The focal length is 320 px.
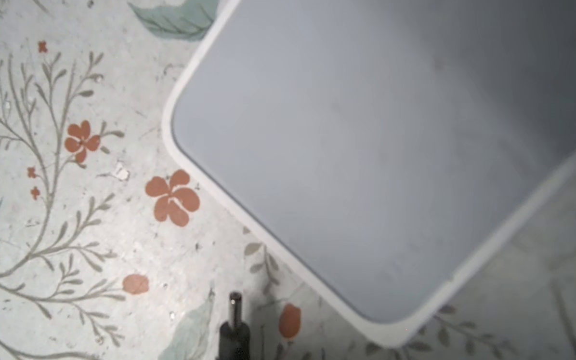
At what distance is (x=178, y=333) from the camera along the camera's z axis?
0.309ft

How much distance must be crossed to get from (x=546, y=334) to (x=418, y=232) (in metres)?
0.04

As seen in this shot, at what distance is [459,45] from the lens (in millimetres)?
86

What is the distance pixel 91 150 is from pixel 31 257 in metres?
0.04

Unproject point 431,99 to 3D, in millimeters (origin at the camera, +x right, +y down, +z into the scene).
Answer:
(33, -18, 87)

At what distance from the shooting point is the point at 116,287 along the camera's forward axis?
9.6cm

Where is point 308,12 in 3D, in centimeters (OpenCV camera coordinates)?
(0.4, -4.1, 9.0)

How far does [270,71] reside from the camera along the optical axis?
0.298ft

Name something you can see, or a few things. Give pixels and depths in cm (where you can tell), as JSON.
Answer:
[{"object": "plug", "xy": [233, 334]}, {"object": "table cover", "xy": [38, 269], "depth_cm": 9.8}, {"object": "switch", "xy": [413, 118], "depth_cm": 8.7}]

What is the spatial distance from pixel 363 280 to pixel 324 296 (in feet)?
0.04

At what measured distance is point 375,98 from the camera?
8.8cm

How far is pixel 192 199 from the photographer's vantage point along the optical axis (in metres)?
0.09

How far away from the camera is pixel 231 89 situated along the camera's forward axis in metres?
0.09

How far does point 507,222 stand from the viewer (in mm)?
86

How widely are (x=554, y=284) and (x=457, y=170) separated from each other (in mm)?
33
